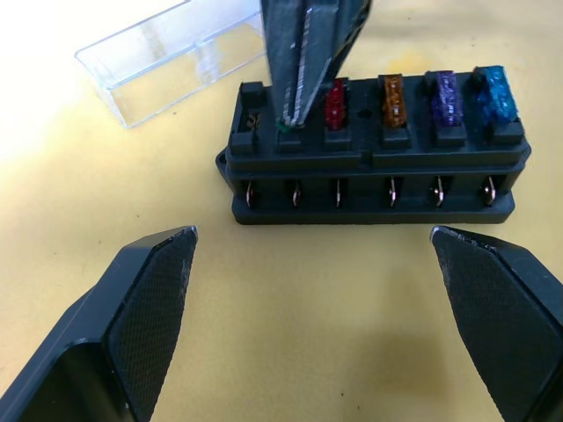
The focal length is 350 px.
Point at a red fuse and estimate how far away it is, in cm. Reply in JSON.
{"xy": [335, 113], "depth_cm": 10.7}
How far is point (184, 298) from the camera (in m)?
0.089
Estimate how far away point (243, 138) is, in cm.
10.7
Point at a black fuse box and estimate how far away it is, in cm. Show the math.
Position in the image: (366, 171)
Edges: (372, 79), (373, 222)
Size in pixels = sqrt((373 - 372)^2 + (222 - 79)^2) = 143 px
Real size ≈ 4.9 cm
Distance = focal length * real size / size in pixels = 350 * 4.9 / 143 = 12.0 cm
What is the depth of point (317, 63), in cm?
9.5
